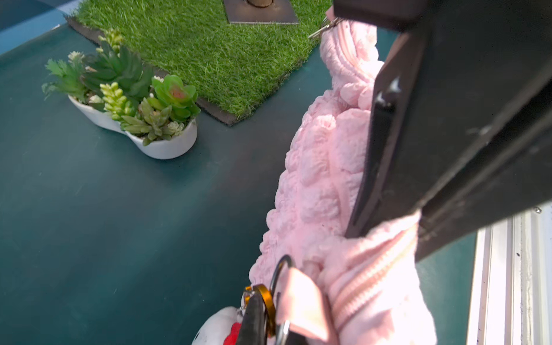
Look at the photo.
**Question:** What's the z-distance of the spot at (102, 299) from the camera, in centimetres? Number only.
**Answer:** 17.7

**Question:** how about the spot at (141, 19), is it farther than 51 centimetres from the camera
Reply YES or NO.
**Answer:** NO

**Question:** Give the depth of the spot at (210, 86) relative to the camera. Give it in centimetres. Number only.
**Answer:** 29.9

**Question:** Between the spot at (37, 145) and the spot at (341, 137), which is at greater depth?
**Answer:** spot at (37, 145)

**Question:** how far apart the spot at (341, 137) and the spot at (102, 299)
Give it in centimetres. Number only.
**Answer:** 24.5

